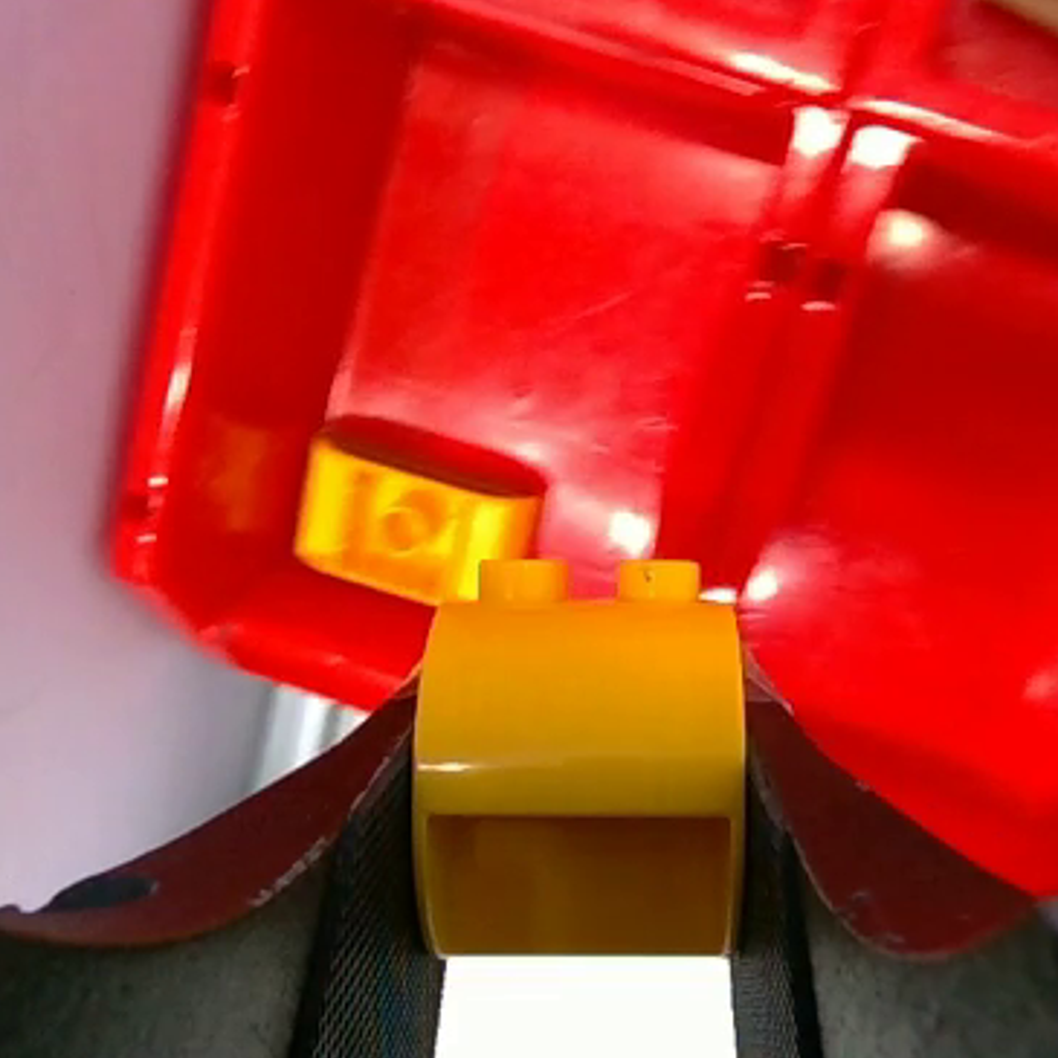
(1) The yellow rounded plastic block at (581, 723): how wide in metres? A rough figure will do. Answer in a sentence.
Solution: The yellow rounded plastic block at (581, 723) has a width of 0.03 meters.
